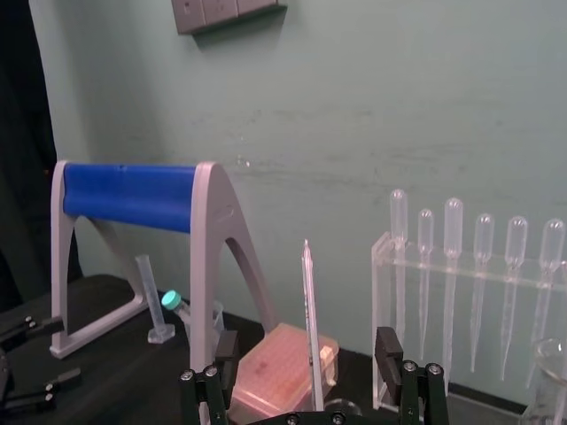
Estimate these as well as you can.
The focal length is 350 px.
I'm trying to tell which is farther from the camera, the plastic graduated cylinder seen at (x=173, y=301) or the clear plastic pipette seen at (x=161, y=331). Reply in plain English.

The clear plastic pipette, by depth.

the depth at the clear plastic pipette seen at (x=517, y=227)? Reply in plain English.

269 millimeters from the camera.

